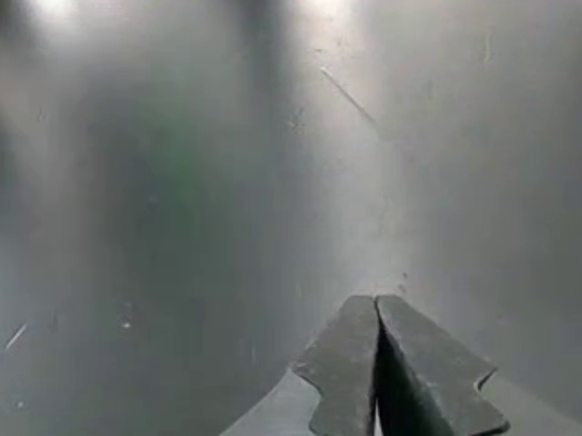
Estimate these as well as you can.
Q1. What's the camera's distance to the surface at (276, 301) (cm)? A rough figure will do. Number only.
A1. 19

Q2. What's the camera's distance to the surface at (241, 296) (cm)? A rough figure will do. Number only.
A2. 20

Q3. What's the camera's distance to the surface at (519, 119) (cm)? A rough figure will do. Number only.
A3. 23

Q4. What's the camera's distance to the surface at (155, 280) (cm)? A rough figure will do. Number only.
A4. 21

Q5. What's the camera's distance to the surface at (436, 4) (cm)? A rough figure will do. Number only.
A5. 27

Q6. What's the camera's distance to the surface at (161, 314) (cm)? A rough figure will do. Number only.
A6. 20

